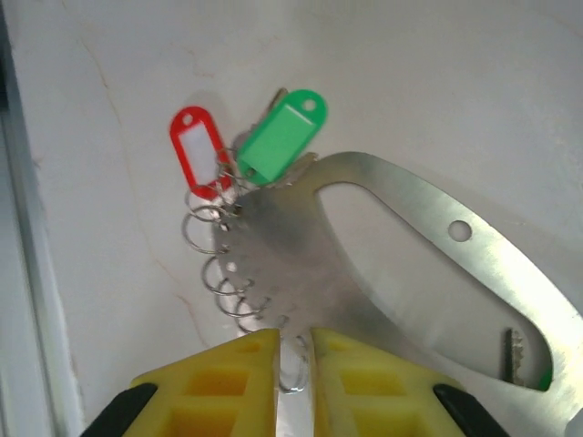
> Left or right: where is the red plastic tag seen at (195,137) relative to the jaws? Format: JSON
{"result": "left"}
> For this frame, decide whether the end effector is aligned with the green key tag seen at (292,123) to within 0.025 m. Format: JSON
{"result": false}
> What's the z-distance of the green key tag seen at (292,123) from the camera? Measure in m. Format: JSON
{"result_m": 0.157}
